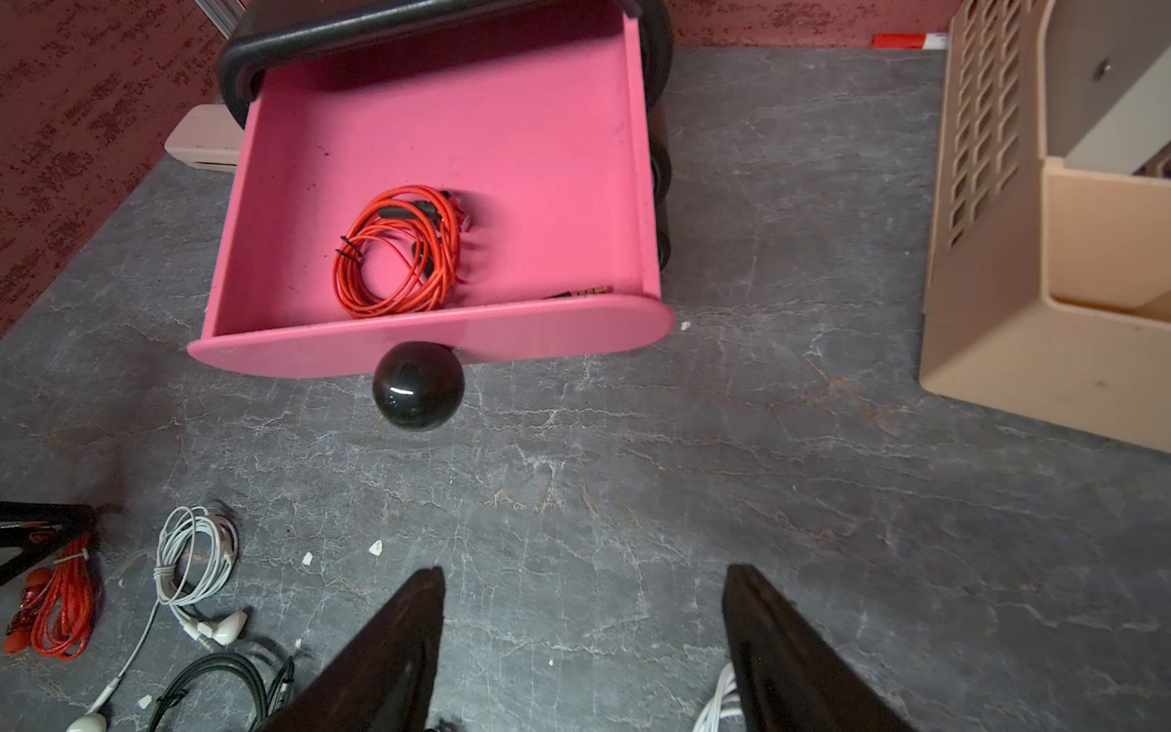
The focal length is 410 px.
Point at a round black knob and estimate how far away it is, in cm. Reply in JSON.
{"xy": [421, 372], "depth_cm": 13.6}
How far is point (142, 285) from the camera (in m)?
0.411
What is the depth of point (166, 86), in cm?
54.6
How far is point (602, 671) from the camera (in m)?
0.212
